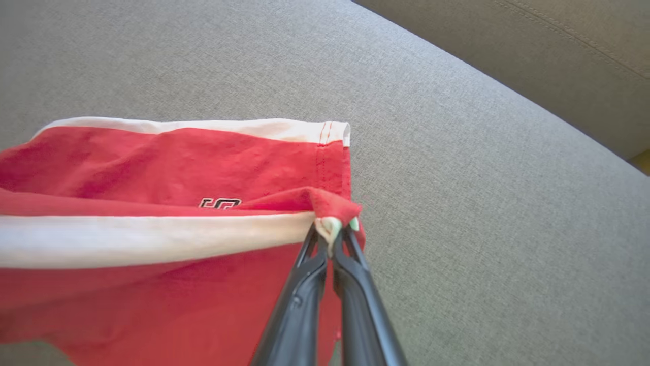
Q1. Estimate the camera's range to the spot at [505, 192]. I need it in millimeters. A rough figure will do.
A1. 202

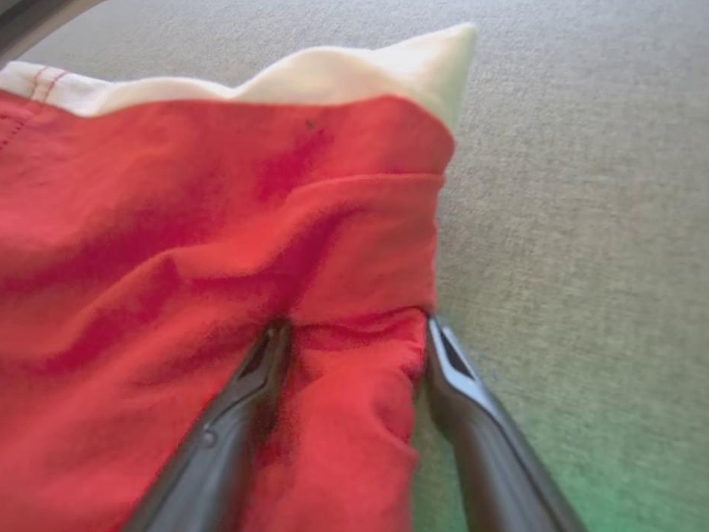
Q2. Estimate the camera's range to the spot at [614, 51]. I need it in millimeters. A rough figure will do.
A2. 142

